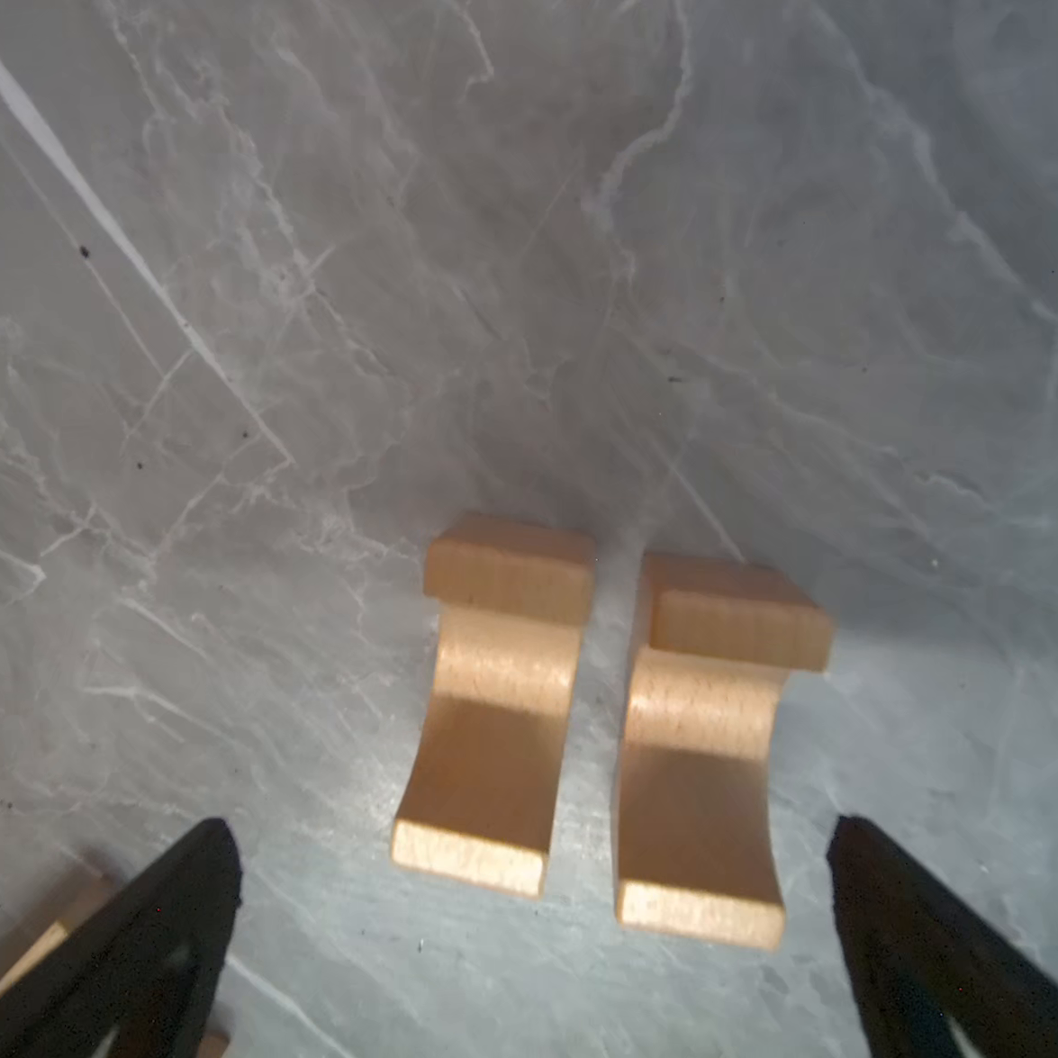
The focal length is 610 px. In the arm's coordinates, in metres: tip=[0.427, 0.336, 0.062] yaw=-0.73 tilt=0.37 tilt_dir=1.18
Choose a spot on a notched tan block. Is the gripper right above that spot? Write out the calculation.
Notched tan block: at (507, 574)
Spot straight below the gripper: (543, 753)
Error right in the image ~ -0.004 m
Error up in the image ~ 0.038 m
Image right, in the arm's axes = (cos(yaw), sin(yaw)) = (cos(-0.73), sin(-0.73)) = (0.745, -0.667)
Image up, in the arm's axes = (-sin(yaw), cos(yaw)) = (0.667, 0.745)
Move = error right * image right + error up * image up = -0.004 * (0.745, -0.667) + 0.038 * (0.667, 0.745) = (0.022, 0.031) m
New position = tip + move = (0.427, 0.336) + (0.022, 0.031) = (0.449, 0.367) m
Length of the move = sqrt(0.022**2 + 0.031**2) = 0.038 m
Lined up (within 0.02 m)? 0.038 >= 0.02, so no
